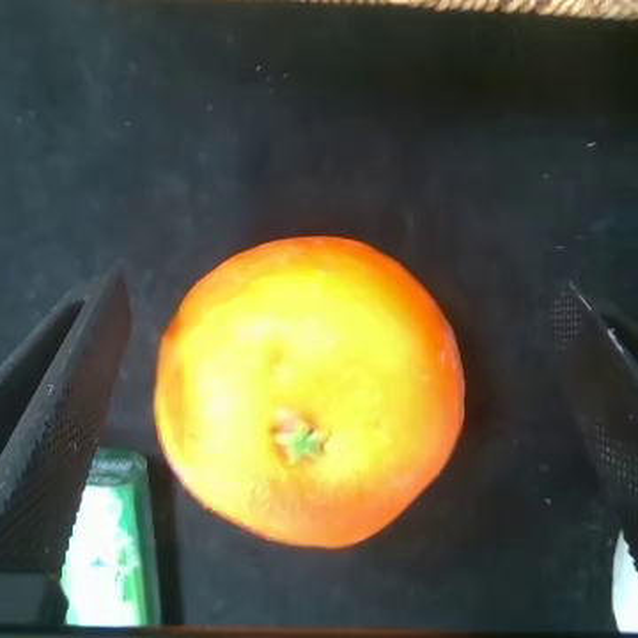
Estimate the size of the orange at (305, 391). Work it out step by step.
Actual size ≈ 6.8 cm
Opposite edges: (199, 498), (415, 282)
Apparent size = √((415 − 199)² + (498 − 282)²) = 305 px
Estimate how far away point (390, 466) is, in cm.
12.0
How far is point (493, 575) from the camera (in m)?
0.181
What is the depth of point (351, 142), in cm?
14.7
